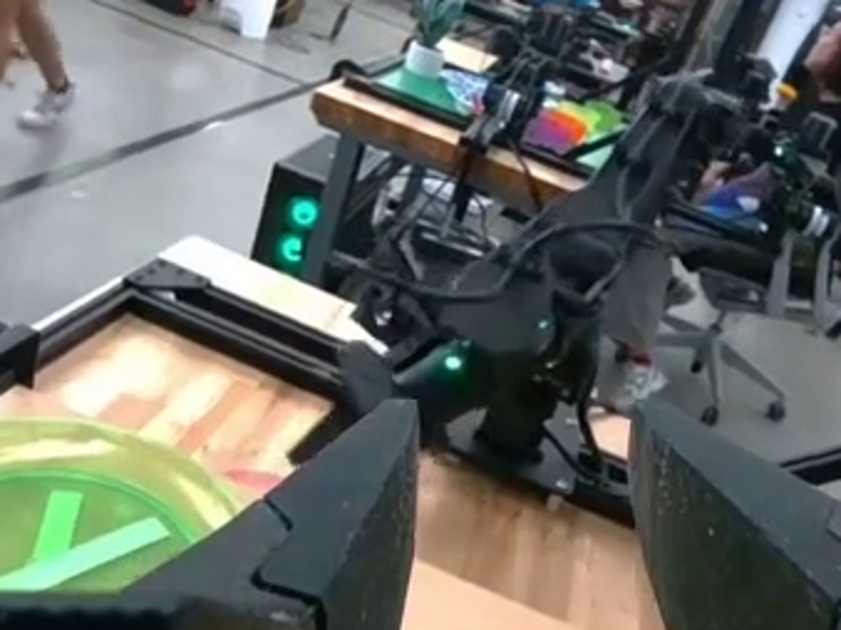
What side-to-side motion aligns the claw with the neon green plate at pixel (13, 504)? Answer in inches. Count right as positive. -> -7.5
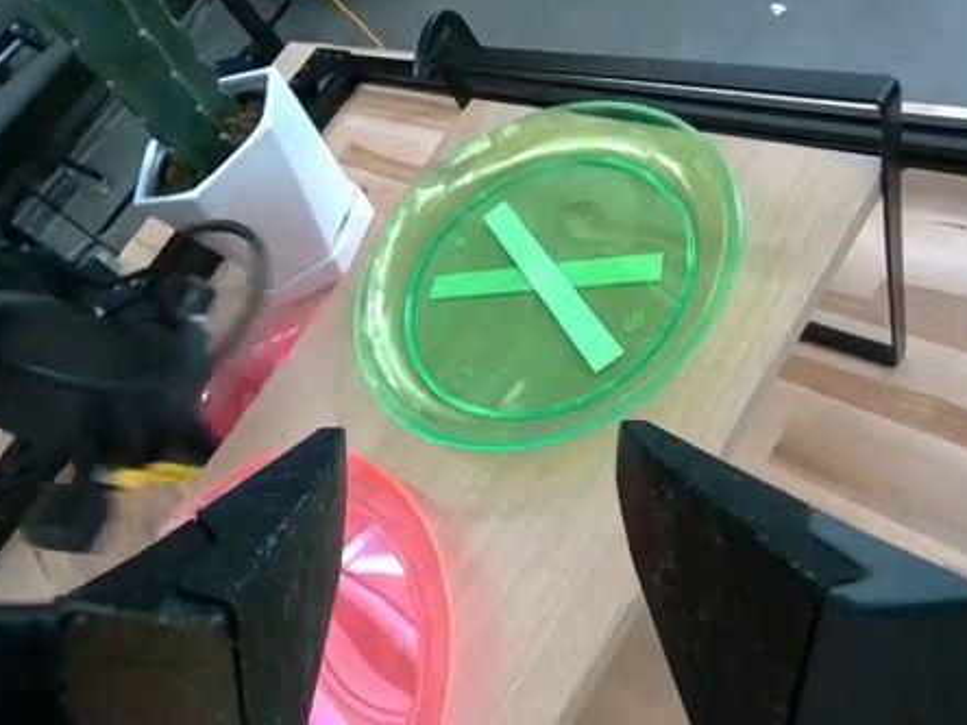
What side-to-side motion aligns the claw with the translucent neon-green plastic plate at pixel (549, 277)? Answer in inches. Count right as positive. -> 1.7
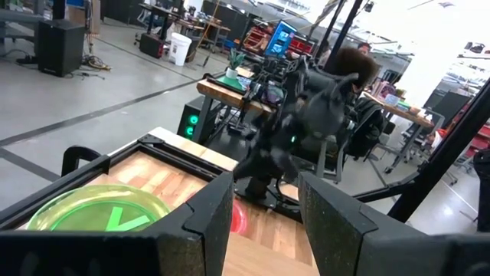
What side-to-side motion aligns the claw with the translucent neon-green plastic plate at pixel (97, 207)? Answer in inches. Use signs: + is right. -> -8.0
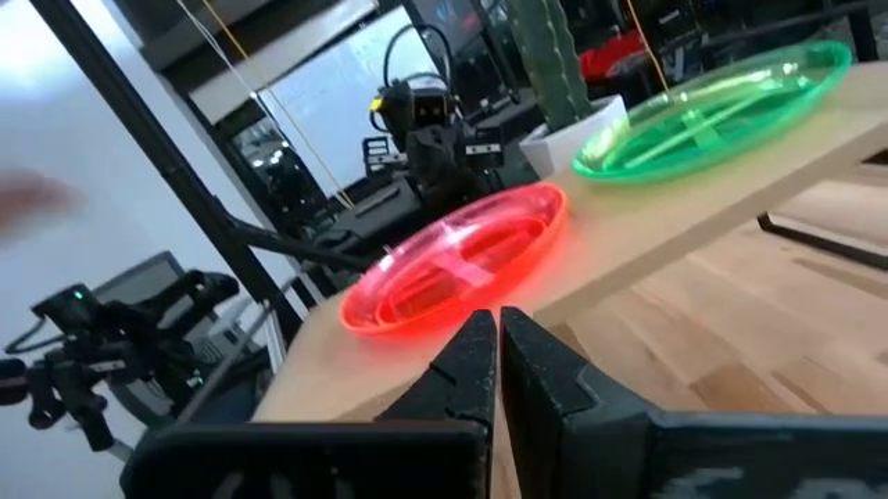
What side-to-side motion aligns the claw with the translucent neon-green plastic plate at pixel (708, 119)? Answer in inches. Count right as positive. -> 6.2
